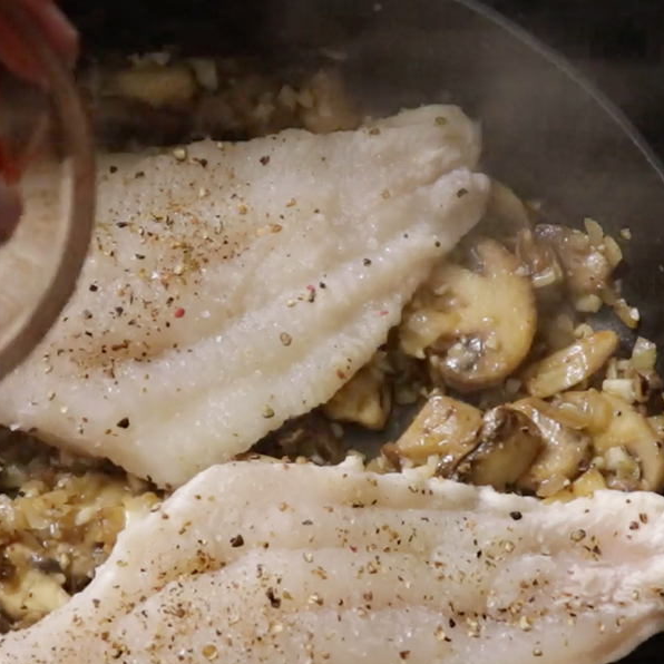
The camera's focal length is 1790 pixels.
What's the camera's distance to the browned mushroom piece at (472, 321)?
Approximately 18.8 in
Based on this photo, what's the distance between point (630, 31) and the browned mushroom piece at (472, 321)?
Approximately 4.1 in
Given point (630, 31) and the white fish fillet at (267, 663), return the one farther from the camera.
Point (630, 31)
distance from camera to point (657, 382)?
Approximately 18.6 in
